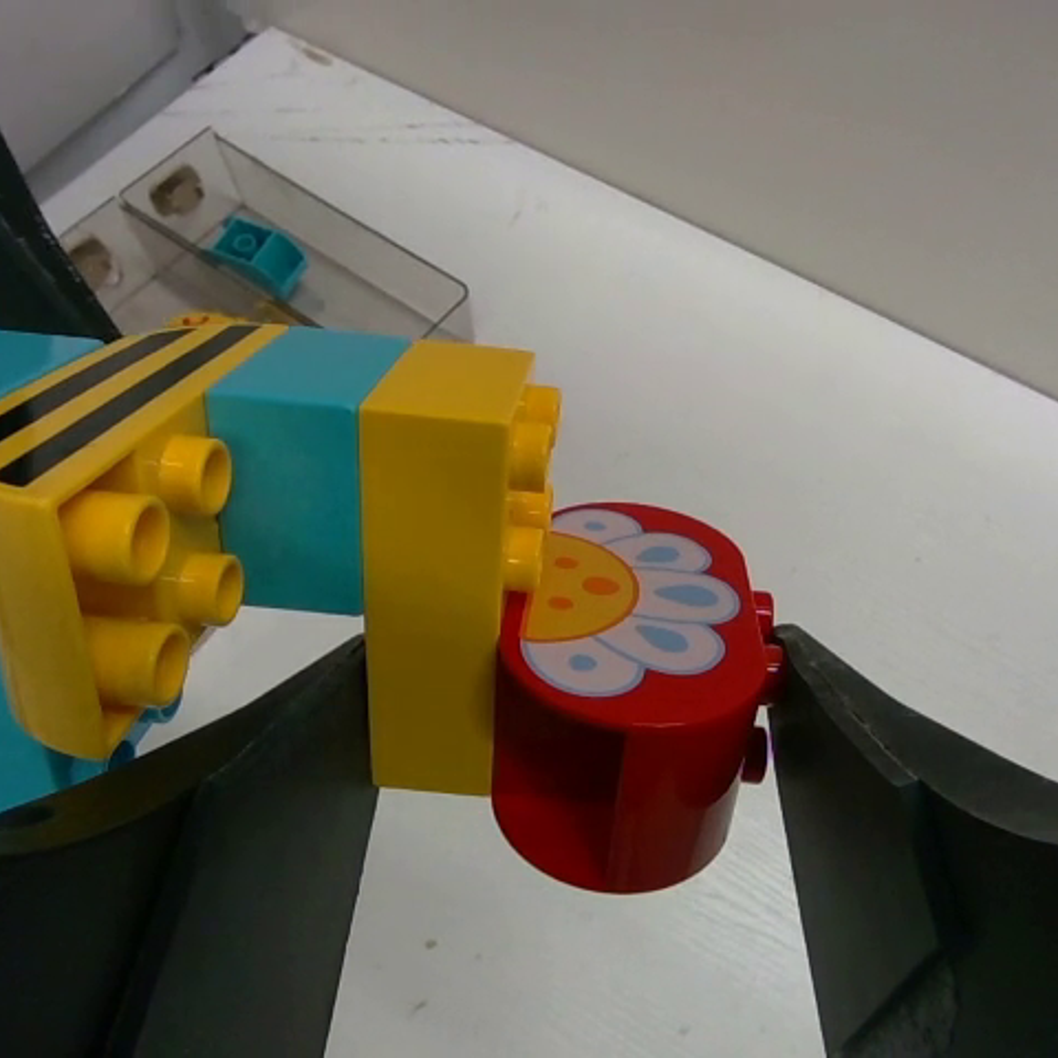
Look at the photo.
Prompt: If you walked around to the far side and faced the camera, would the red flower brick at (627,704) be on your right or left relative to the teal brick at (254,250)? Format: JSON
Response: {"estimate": "left"}

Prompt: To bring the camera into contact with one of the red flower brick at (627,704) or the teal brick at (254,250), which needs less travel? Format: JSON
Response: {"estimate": "the red flower brick"}

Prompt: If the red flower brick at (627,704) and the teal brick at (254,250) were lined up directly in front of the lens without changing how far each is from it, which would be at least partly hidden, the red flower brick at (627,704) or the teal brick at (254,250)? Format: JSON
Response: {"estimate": "the teal brick"}

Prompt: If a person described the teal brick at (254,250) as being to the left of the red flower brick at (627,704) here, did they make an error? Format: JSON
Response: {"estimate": "no"}

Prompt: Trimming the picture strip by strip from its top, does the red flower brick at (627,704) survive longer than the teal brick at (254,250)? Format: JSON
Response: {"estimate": "yes"}

